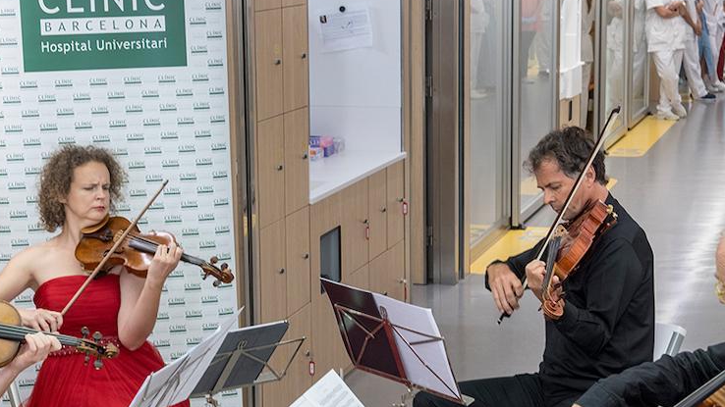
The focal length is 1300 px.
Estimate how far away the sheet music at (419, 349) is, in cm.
346.5
